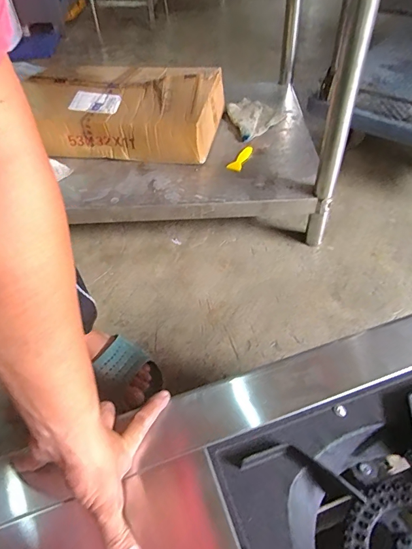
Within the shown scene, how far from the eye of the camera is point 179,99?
1002 mm

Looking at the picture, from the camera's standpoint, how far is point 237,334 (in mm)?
860

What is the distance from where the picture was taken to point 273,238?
105.6 cm

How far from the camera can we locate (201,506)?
0.827m

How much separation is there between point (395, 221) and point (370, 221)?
64mm

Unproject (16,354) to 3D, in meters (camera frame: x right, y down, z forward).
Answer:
(-0.124, 0.053, 0.256)

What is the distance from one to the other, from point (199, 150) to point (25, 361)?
2.761ft

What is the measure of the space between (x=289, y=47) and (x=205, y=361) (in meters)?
1.130

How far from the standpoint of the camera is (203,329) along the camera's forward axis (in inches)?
34.39

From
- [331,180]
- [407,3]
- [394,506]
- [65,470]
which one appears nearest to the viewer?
[65,470]

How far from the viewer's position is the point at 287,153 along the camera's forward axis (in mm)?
1074

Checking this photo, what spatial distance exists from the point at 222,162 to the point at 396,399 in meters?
0.774

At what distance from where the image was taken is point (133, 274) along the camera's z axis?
1011 mm

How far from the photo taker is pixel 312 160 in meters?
1.045

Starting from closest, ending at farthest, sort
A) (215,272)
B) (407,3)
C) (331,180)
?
(331,180) → (215,272) → (407,3)

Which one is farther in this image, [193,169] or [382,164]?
[382,164]

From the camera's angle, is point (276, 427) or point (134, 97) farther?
point (134, 97)

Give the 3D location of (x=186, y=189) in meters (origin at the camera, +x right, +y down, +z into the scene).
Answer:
(-0.048, -0.211, 0.970)

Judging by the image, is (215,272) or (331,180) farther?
(215,272)

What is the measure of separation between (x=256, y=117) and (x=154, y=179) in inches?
15.17

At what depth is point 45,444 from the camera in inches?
12.08

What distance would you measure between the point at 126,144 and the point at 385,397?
0.877 meters

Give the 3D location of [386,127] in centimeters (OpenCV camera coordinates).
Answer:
(51.0, -41.6, 110.4)
